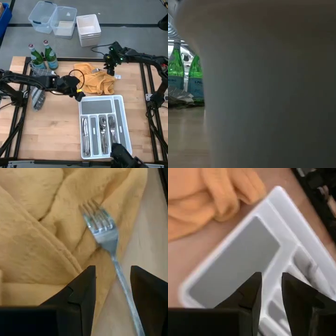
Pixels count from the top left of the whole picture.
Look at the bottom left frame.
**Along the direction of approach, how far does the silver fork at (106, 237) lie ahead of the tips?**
Moving straight along its axis, the tool tip reaches the level of the silver fork at (106, 237) after 7.4 cm.

